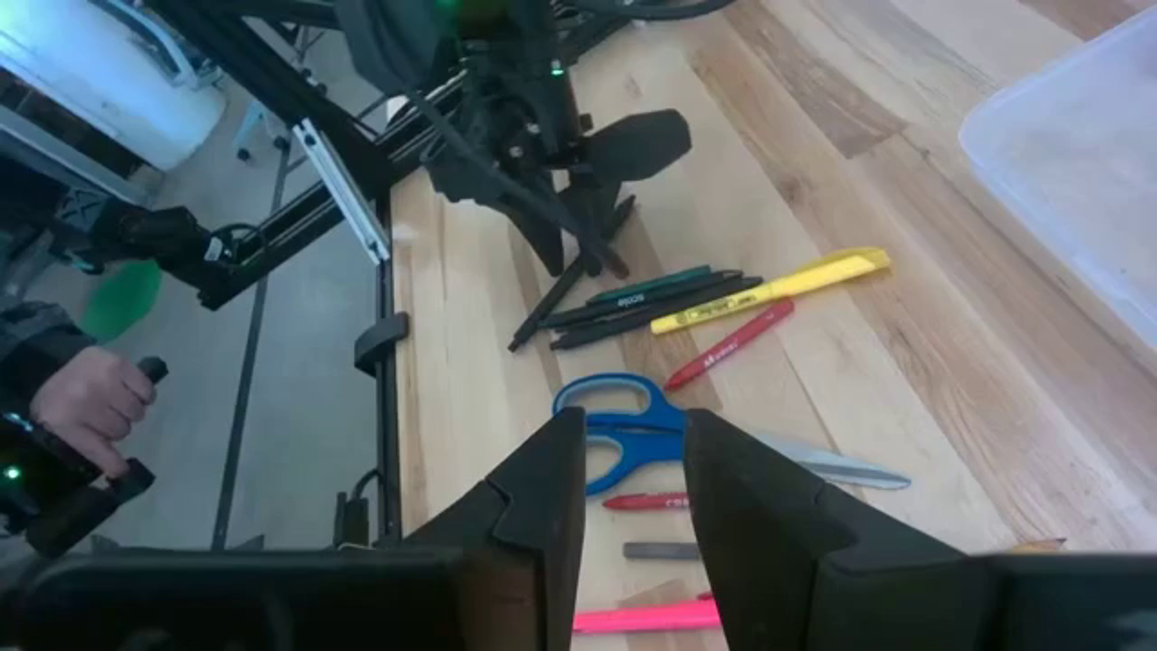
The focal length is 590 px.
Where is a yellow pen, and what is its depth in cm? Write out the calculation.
Location: (850, 263)
Opposite edges: (651, 324), (885, 252)
Size in pixels = √((885 - 651)² + (324 - 252)²) = 245 px
True size ≈ 13.6 cm
Distance = focal length · true size / size in pixels = 590 · 13.6 / 245 = 32.8 cm
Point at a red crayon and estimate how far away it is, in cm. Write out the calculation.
Location: (781, 308)
Opposite edges: (666, 390), (791, 301)
Size in pixels = √((791 - 666)² + (390 - 301)²) = 153 px
True size ≈ 8.7 cm
Distance = focal length · true size / size in pixels = 590 · 8.7 / 153 = 33.5 cm
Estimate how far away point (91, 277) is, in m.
3.812
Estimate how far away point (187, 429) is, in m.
2.275
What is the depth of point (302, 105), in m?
0.555
